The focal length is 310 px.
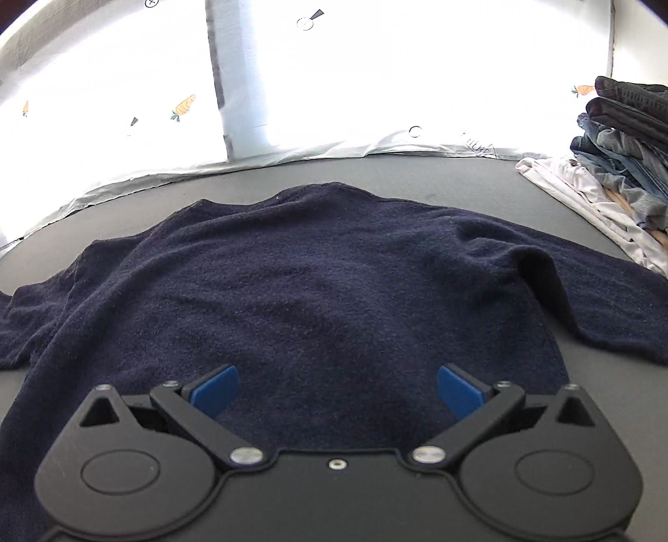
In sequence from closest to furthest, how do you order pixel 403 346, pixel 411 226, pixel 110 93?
pixel 403 346
pixel 411 226
pixel 110 93

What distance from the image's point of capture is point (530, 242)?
308mm

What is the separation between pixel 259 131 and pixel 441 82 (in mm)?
356

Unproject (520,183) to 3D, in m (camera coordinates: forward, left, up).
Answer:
(0.459, -0.317, 0.185)

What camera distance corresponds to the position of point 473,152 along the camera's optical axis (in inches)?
21.61

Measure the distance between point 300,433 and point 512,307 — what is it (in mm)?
172

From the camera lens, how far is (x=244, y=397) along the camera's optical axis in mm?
191

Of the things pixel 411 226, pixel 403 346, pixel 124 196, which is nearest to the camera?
pixel 403 346

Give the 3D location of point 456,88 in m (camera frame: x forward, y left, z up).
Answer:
(0.473, -0.221, 0.383)

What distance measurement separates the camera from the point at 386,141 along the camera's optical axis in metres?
0.535

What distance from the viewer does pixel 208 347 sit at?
0.220 m

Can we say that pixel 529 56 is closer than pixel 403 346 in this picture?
No

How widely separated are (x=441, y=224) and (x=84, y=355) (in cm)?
38.0

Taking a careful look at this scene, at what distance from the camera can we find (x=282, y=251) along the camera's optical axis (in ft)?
1.015

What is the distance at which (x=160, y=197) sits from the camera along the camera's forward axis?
484 millimetres

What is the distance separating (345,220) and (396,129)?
0.302 m

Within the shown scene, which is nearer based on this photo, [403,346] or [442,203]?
[403,346]

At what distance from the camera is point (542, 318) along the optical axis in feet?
0.639

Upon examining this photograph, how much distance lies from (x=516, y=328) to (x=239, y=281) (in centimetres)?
23.8

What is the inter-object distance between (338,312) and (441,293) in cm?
9.3

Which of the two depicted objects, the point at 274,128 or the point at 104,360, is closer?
the point at 104,360

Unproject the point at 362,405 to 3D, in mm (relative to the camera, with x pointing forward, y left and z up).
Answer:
(181, -13, -72)

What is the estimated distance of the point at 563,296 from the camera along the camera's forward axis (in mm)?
211
